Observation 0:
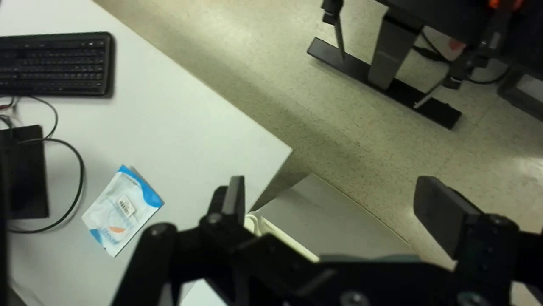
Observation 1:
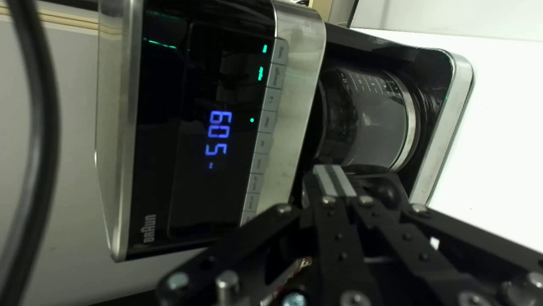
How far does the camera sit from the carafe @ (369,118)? 12.0 inches
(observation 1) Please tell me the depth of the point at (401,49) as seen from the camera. 13.6 inches
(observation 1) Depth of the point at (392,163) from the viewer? 13.1 inches
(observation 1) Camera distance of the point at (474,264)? 4.1 inches
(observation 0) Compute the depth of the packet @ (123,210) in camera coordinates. 28.2 inches
